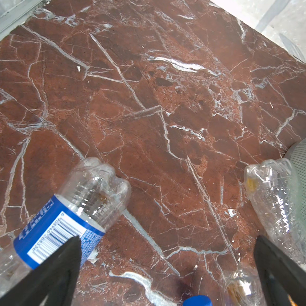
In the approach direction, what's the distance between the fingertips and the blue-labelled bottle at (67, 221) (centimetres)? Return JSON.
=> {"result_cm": 4.1}
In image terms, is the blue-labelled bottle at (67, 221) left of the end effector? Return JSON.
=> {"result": true}
